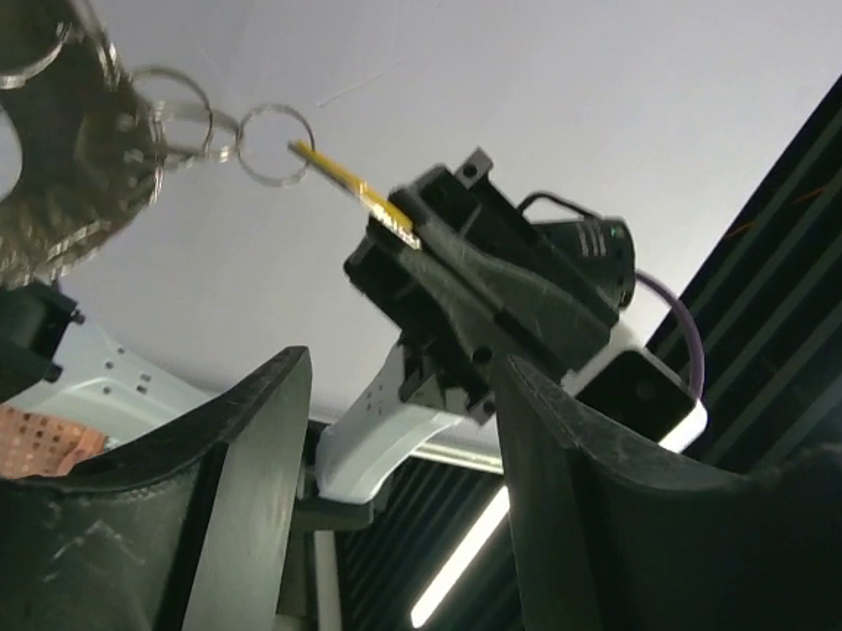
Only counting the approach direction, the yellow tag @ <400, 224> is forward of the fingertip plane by 36 mm.
